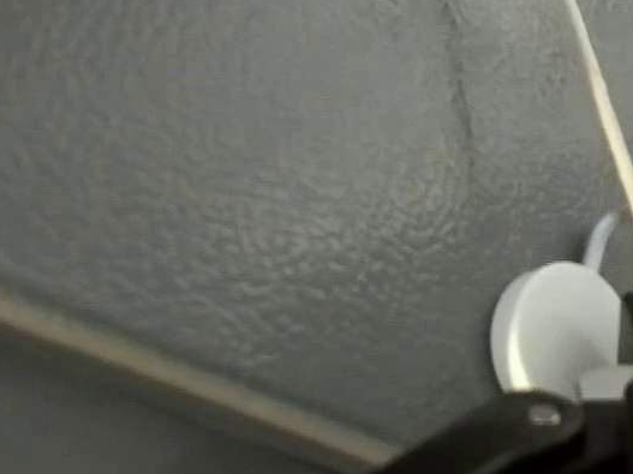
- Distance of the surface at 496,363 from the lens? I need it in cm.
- roughly 15.8 cm
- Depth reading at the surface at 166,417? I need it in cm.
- roughly 14.3 cm
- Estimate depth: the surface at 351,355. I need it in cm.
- roughly 14.9 cm
